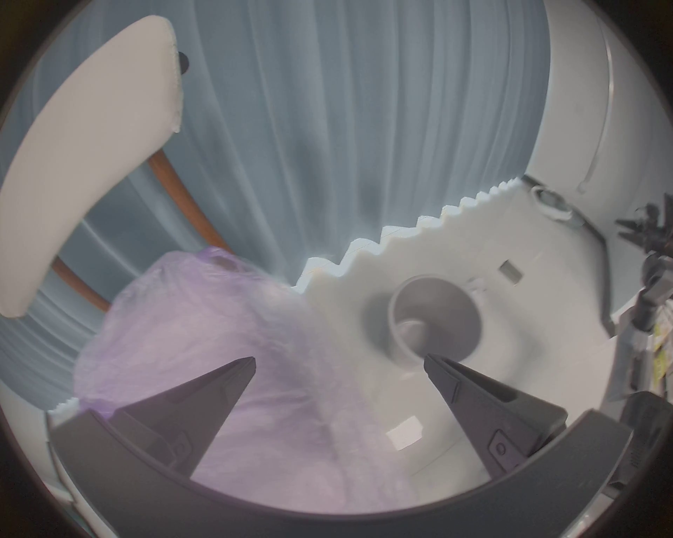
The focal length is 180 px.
Operator: Need depth of the spot at pixel (501, 260) from the camera.
1: 13.3 inches
2: 9.3 inches
3: 26.7 inches
4: 18.8 inches
Robot: 3
Operator: Need depth of the spot at pixel (425, 178) from the camera.
1: 23.9 inches
2: 2.8 inches
3: 5.7 inches
4: 11.7 inches
Robot: 1
Operator: Need depth of the spot at pixel (496, 241) from the camera.
1: 29.8 inches
2: 61.5 inches
Robot: 1
Operator: Need depth of the spot at pixel (417, 153) from the camera.
1: 21.4 inches
2: 10.1 inches
Robot: 1
Operator: Need depth of the spot at pixel (370, 142) from the camera.
1: 10.9 inches
2: 6.6 inches
3: 29.9 inches
4: 18.1 inches
Robot: 4
Operator: Need depth of the spot at pixel (407, 189) from the camera.
1: 25.9 inches
2: 53.6 inches
3: 228.3 inches
4: 110.6 inches
Robot: 1
Operator: How far does the camera sit from the spot at pixel (415, 422)?
1: 31.3 inches
2: 15.1 inches
Robot: 2
Operator: What distance separates the spot at pixel (496, 241) from the spot at pixel (501, 260)?
1: 2.7 inches
2: 5.5 inches
Robot: 2
